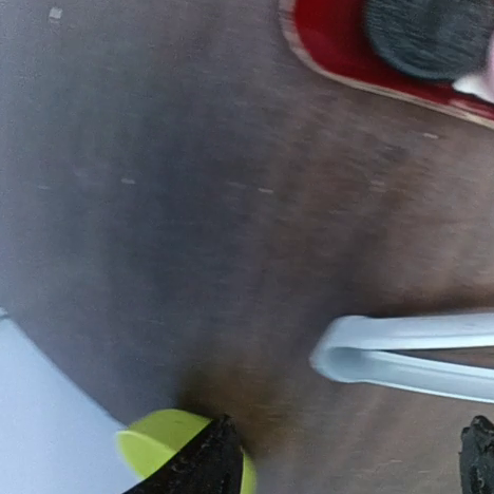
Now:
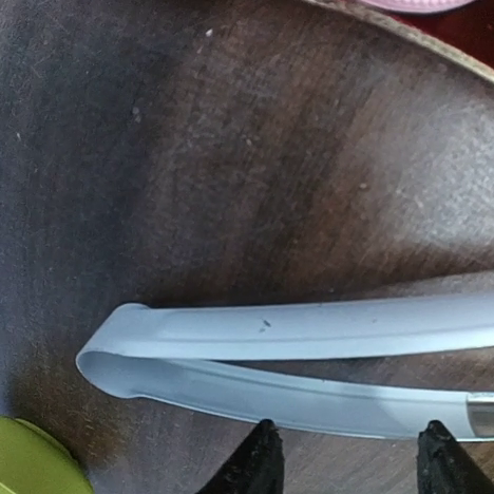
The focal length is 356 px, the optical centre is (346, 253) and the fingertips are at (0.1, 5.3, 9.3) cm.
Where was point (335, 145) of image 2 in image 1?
out of view
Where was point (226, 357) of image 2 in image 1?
[448, 346]
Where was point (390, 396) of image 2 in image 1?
out of view
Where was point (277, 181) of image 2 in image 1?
[474, 233]
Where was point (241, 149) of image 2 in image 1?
[452, 212]
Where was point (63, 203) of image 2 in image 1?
[305, 242]
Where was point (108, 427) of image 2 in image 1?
[292, 419]
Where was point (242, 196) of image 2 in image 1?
[451, 242]
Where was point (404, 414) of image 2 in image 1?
out of view
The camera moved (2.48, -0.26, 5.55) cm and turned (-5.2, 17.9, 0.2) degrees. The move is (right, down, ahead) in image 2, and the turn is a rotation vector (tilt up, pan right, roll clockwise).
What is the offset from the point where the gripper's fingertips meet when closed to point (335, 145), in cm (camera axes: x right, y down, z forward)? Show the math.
Match in image 1: out of view, so can't triangulate
Estimated depth ≈ 8.4 cm
Right of the camera ≈ -0.3 cm
Down from the camera ≈ -2.7 cm
From the fingertips = (right, down, depth) - fingertips = (-0.3, -2.7, 8.4) - (0.1, 5.3, 9.3) = (-0.4, -8.0, -0.9) cm
Between the fingers? no
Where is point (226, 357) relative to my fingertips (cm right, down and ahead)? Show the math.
Match in image 1: (448, 346)
Lens distortion: too large to triangulate
Estimated depth ≈ 8.5 cm
Right of the camera ≈ -3.1 cm
Down from the camera ≈ 2.6 cm
From the fingertips = (right, down, depth) - fingertips = (-3.1, 2.6, 8.5) - (0.1, 5.3, 9.3) = (-3.2, -2.7, -0.8) cm
Between the fingers? no
